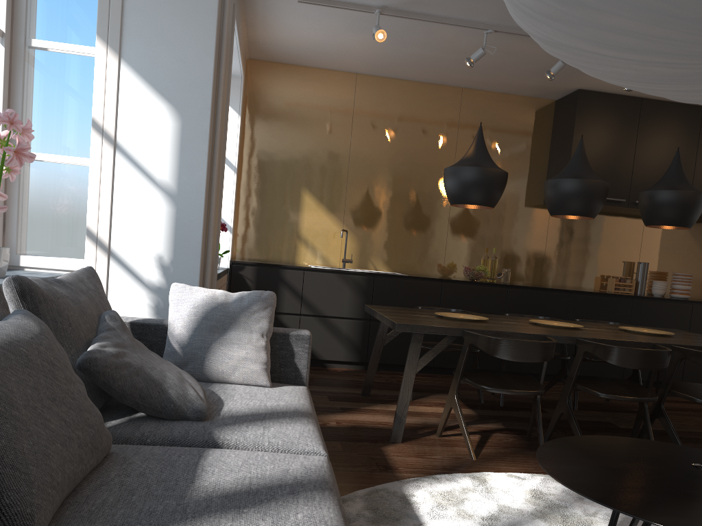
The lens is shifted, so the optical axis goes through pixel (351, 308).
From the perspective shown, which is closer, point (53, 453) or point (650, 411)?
point (53, 453)

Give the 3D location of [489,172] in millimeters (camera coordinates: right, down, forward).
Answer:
(853, -834, 3726)

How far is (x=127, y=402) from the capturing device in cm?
192

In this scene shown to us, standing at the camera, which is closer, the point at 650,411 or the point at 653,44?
the point at 653,44

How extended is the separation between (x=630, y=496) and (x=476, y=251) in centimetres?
482

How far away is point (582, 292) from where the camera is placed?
5.70 metres

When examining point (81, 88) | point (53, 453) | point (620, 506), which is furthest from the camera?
point (81, 88)

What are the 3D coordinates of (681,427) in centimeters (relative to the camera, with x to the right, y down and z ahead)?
(240, 87, 441)

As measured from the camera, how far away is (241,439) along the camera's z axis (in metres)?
1.92

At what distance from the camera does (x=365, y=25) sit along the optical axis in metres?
4.66

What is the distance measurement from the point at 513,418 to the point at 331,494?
2923 millimetres

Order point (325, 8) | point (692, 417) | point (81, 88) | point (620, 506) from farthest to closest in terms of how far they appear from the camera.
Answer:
point (81, 88) > point (692, 417) > point (325, 8) > point (620, 506)

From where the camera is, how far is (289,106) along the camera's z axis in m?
5.84

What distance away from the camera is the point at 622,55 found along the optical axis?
119 cm

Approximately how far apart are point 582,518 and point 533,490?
301mm

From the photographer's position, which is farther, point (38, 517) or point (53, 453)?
point (53, 453)

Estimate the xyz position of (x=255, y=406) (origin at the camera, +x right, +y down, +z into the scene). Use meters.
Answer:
(-0.36, 0.37, 2.27)

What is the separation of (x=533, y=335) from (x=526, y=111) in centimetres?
353

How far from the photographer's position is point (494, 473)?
303cm

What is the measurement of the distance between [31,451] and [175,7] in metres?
2.53

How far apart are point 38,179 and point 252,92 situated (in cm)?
1702

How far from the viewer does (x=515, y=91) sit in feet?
19.8

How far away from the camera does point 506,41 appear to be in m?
4.72
